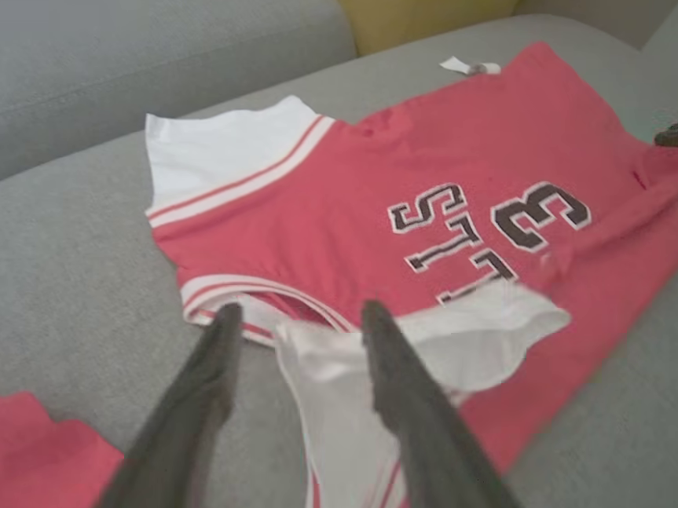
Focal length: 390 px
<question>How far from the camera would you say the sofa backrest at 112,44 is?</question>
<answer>39.8 cm from the camera.</answer>
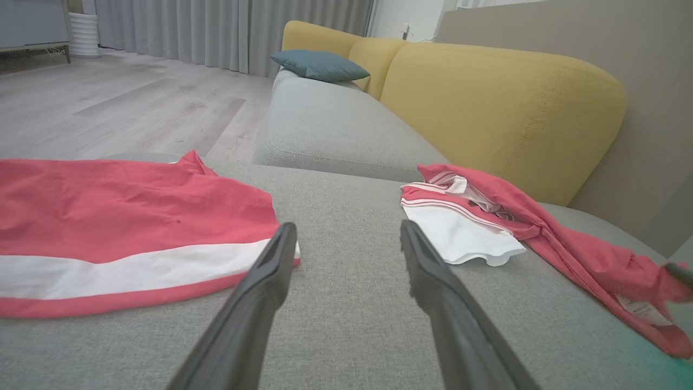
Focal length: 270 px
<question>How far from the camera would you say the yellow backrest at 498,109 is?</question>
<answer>69.7 cm from the camera.</answer>
